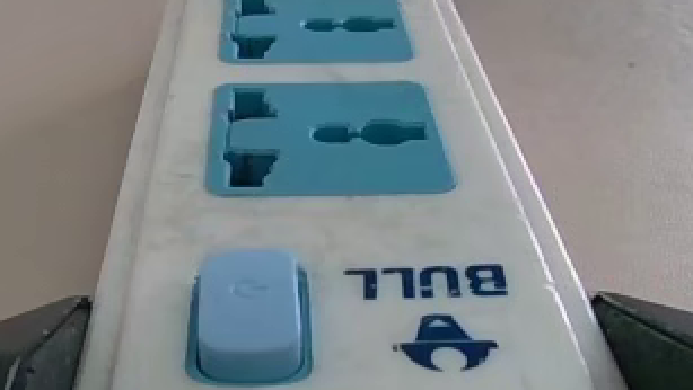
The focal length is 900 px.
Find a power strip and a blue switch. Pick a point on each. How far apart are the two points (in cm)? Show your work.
Power strip: at (335, 280), depth: about 10.0 cm
Blue switch: at (249, 328), depth: about 8.9 cm
Gap in the image plane: about 1.1 cm
Depth gap = 10.0 - 8.9 = 1.1 cm
Straight-line distance = sqrt(gap in the image plane^2 + depth gap^2) = sqrt(1.1^2 + 1.1^2) = 1.6 cm
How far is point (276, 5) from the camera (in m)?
0.174
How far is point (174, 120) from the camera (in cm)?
13.7
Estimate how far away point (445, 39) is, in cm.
15.8
